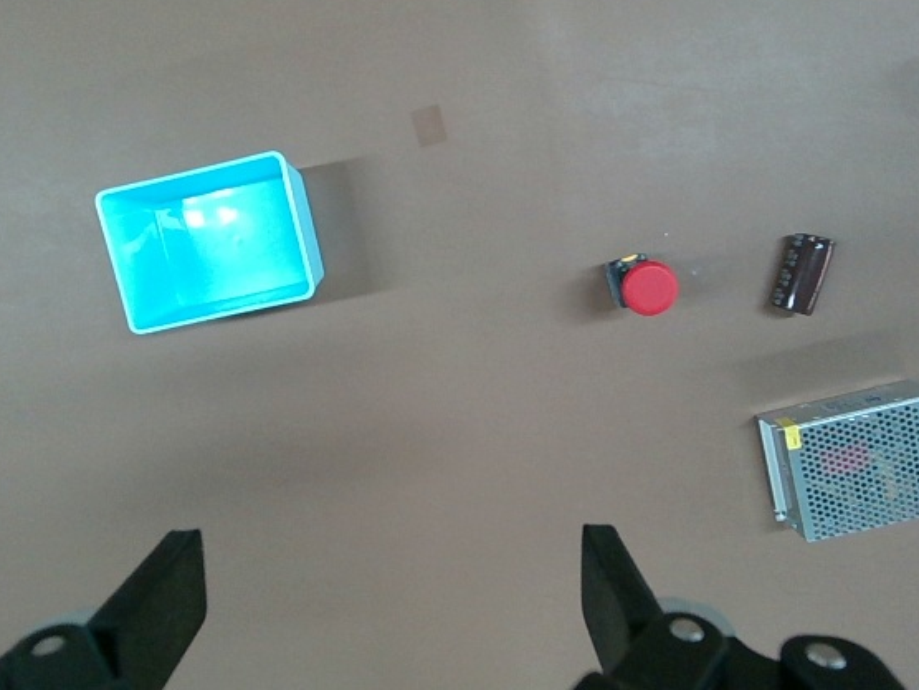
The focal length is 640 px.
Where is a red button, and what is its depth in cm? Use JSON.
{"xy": [650, 285], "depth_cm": 44.7}
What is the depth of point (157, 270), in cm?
52.0
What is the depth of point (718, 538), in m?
0.55
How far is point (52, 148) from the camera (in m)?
0.53
